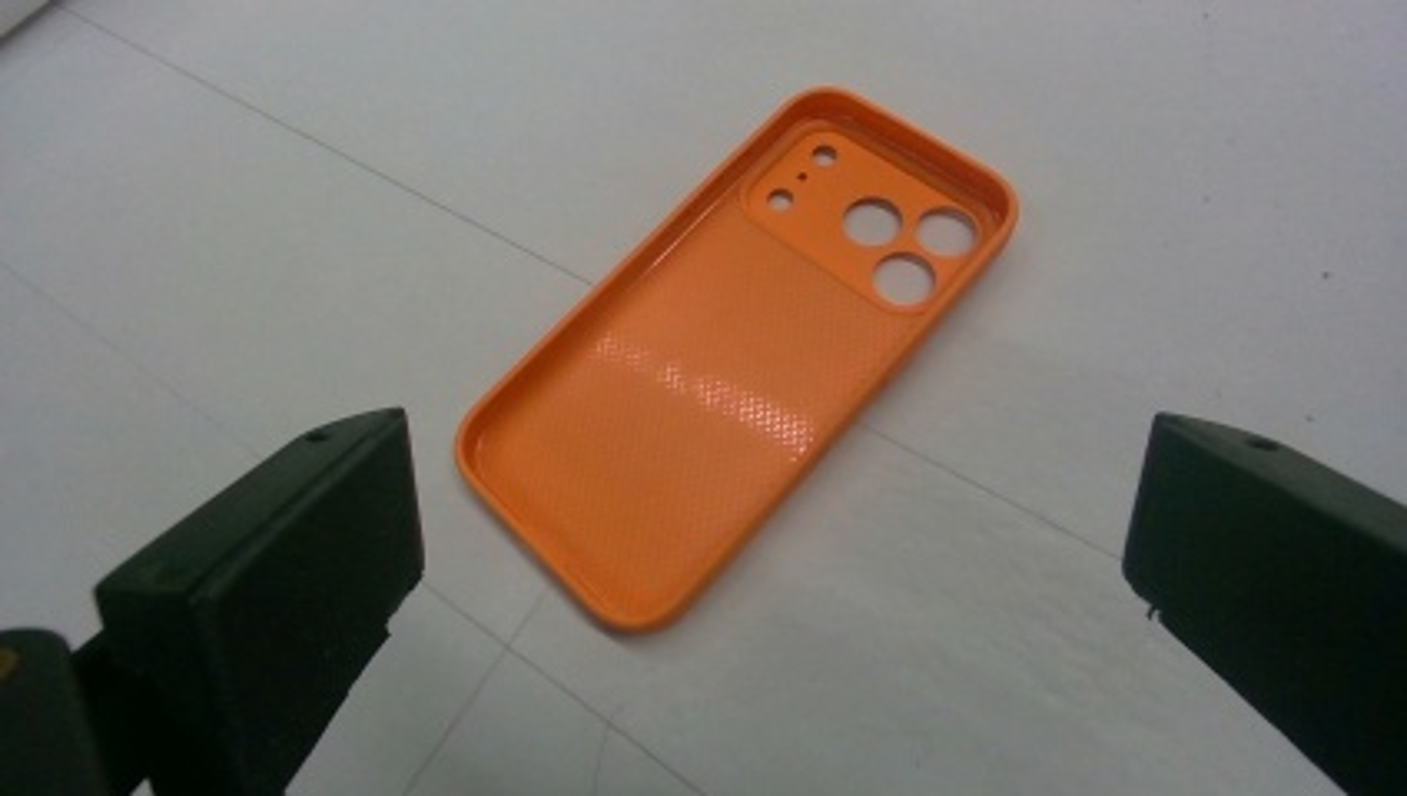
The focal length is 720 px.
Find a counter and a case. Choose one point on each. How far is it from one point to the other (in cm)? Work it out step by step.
Counter: at (1163, 200), depth ≈ 20.0 cm
Case: at (741, 356), depth ≈ 19.4 cm
Difference in the image plane ≈ 12.6 cm
Depth difference = 20.0 − 19.4 = 0.6 cm
Total distance = √(difference in the image plane² + depth difference²) = √(12.6² + 0.6²) = 12.6 cm
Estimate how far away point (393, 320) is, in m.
0.21
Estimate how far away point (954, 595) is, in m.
0.17
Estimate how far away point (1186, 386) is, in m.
0.18
